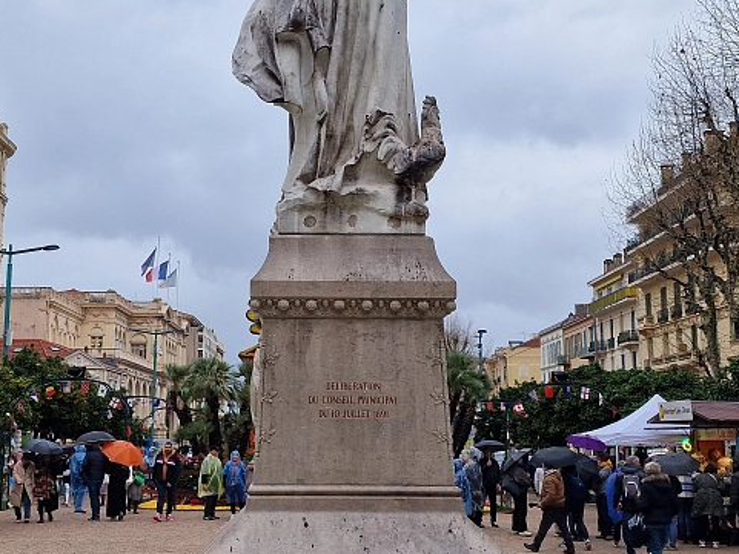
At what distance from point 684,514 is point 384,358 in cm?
1741

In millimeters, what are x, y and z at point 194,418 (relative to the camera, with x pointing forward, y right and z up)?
(53475, -8727, -7036)

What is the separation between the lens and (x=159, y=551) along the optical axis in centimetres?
1857

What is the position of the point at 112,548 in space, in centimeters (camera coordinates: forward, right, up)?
(1940, -466, -493)

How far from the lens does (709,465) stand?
23.1 m

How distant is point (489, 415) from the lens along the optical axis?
46.6m

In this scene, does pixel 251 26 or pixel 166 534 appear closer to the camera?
pixel 251 26

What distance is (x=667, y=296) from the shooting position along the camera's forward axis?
6982 centimetres

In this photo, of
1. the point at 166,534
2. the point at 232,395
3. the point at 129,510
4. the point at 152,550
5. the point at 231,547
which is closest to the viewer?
the point at 231,547

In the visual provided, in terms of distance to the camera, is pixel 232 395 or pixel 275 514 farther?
pixel 232 395

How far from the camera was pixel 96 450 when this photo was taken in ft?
95.4

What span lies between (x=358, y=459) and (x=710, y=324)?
112 ft

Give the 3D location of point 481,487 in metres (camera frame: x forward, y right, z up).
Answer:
(24.93, 2.55, -4.83)

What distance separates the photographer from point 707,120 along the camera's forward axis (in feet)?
105

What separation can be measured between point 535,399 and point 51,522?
2006 centimetres

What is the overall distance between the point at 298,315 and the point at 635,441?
18547 millimetres

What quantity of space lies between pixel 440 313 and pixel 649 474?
980cm

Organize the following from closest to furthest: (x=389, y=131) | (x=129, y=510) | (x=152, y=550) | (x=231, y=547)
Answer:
(x=231, y=547), (x=389, y=131), (x=152, y=550), (x=129, y=510)

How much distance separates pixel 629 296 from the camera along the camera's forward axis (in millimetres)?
79004

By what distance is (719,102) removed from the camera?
3257 centimetres

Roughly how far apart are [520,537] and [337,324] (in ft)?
57.9

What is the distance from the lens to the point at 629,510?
18095 millimetres

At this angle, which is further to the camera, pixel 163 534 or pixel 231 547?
pixel 163 534
